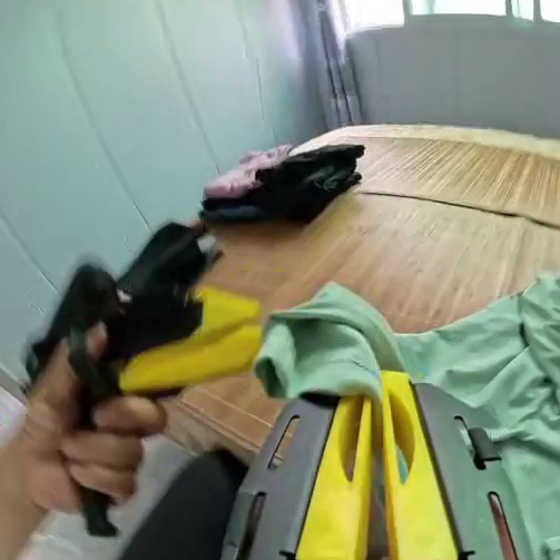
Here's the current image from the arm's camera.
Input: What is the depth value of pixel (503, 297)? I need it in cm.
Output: ~56.5 cm.
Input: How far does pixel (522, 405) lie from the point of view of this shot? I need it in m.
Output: ~0.370 m.
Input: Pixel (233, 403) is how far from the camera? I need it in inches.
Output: ~23.6 in.
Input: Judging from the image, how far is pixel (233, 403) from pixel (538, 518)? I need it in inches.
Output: ~22.8 in.
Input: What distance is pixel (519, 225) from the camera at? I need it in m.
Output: ~0.761 m.
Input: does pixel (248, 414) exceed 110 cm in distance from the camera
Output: No.
